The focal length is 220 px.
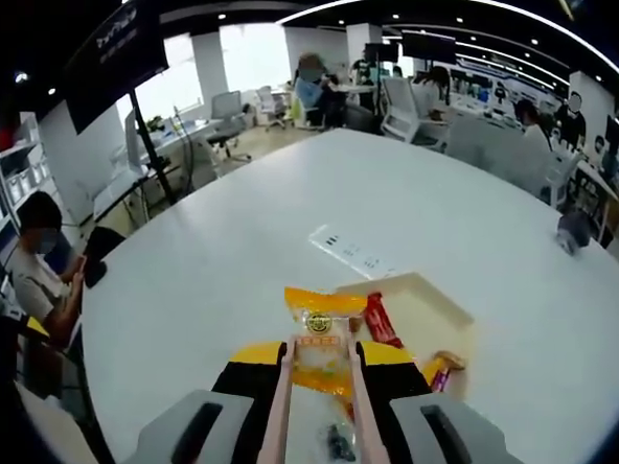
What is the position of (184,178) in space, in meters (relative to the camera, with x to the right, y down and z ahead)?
(-1.544, -0.670, 2.360)

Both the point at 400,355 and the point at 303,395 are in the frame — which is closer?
the point at 400,355

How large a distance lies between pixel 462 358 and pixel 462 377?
2.5 centimetres

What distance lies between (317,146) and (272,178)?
0.267m

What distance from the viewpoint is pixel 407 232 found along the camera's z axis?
391mm

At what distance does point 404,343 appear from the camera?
231mm

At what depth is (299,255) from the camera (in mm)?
383

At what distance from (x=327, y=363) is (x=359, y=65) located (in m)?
4.578

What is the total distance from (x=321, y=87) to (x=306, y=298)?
2.343 metres

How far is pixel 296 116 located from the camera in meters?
3.544

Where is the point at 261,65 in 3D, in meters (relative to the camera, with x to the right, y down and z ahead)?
(-1.131, -3.767, 3.867)

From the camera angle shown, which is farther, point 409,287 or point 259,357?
point 409,287

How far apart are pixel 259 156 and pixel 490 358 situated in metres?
3.097

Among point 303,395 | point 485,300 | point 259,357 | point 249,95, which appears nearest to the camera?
point 259,357

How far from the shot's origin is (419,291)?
0.888ft

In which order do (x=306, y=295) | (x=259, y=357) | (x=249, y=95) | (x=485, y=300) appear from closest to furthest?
(x=259, y=357) → (x=306, y=295) → (x=485, y=300) → (x=249, y=95)

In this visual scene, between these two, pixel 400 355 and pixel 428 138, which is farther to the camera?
pixel 428 138

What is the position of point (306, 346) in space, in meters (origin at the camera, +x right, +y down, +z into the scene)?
(-0.002, 0.061, 0.107)

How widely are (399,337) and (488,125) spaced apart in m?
0.822

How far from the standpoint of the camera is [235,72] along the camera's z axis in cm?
363.9

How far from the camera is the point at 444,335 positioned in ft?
0.737

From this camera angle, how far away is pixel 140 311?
31.5 centimetres

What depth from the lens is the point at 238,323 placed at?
29.3 cm
